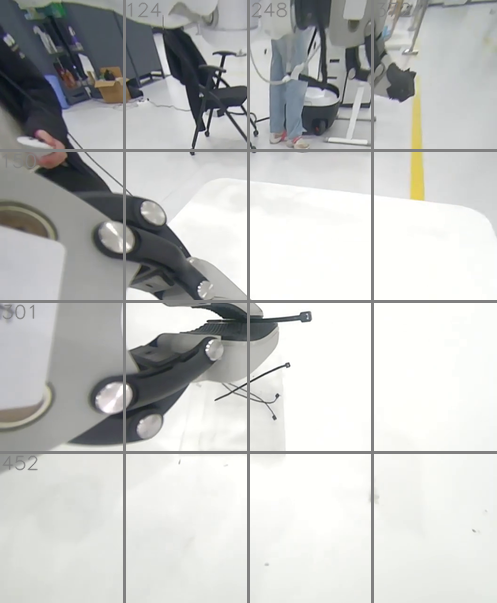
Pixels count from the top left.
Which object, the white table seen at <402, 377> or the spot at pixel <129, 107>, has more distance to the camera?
the spot at pixel <129, 107>

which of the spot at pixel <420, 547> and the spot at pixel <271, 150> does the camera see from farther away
the spot at pixel <271, 150>

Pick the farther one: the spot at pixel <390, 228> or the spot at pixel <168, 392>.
the spot at pixel <390, 228>

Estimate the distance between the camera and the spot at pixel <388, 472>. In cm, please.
19.4 cm

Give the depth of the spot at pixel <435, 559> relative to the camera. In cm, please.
16.3 cm

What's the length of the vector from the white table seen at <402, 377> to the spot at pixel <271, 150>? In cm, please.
260.7 cm

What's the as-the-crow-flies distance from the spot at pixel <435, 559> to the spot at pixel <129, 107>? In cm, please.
468.0 cm

